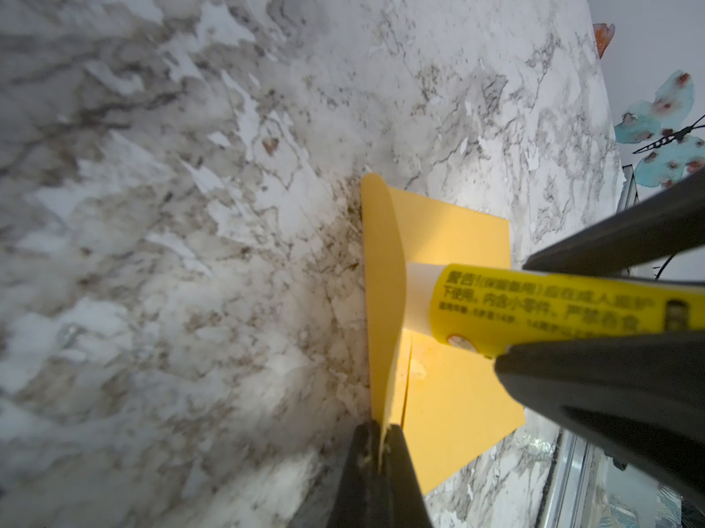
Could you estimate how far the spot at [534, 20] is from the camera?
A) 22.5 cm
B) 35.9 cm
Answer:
A
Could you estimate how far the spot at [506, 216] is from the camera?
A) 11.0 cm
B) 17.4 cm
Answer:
B
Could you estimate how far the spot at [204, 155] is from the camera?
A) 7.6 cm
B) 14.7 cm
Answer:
A
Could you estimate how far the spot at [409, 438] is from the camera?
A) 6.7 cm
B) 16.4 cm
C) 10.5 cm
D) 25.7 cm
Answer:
C
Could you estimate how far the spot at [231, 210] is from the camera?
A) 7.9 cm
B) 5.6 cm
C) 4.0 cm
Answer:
A
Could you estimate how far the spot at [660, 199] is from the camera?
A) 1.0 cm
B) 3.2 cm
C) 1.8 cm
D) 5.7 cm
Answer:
D
